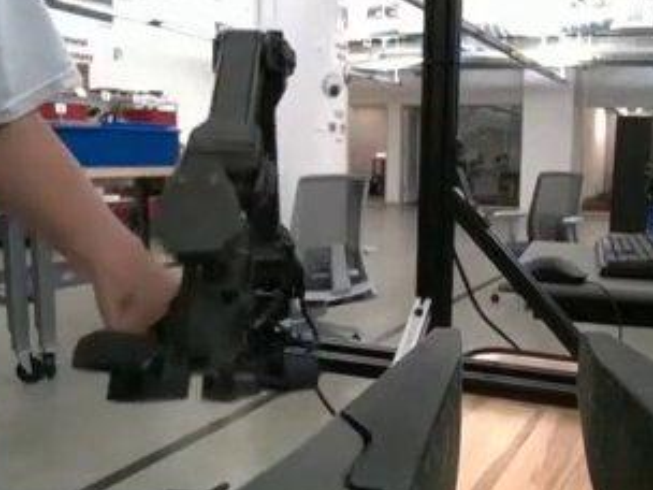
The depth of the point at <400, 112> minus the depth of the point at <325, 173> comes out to 1.22m.
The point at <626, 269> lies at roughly 1.15m from the camera.
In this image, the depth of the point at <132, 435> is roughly 2.91m.
